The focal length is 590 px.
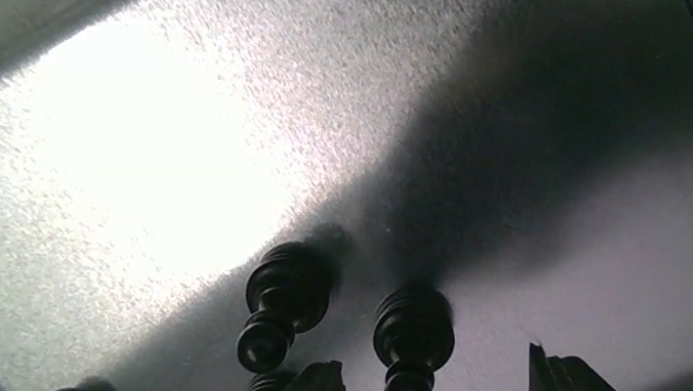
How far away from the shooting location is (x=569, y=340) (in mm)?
117

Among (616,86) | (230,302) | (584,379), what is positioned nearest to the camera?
(584,379)

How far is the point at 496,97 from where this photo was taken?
103 mm

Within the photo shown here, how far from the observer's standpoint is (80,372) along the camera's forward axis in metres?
0.135

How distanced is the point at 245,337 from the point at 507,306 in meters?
0.051

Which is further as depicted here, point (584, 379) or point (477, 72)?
point (477, 72)

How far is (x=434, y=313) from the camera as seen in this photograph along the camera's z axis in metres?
0.117

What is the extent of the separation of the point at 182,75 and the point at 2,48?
3.2 cm

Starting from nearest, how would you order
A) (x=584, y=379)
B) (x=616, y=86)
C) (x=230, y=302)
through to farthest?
(x=584, y=379)
(x=616, y=86)
(x=230, y=302)

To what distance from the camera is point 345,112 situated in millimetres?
108

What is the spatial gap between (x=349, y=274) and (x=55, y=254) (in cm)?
5.8

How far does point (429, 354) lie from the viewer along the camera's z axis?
11.1 cm

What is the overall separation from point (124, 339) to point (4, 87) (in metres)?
0.054

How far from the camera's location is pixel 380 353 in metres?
0.114

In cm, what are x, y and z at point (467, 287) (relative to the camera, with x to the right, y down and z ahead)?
(2.4, 1.8, 11.6)

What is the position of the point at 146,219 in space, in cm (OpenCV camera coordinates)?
(-3.8, 0.5, 12.1)

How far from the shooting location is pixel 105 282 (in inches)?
5.00

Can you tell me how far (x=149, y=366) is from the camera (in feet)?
0.435

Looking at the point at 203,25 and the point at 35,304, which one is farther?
the point at 35,304

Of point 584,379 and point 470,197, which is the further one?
point 470,197

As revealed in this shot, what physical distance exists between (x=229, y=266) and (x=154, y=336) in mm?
23

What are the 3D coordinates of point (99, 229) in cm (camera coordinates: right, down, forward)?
(-4.7, 0.6, 12.3)

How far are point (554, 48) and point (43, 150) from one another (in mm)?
96
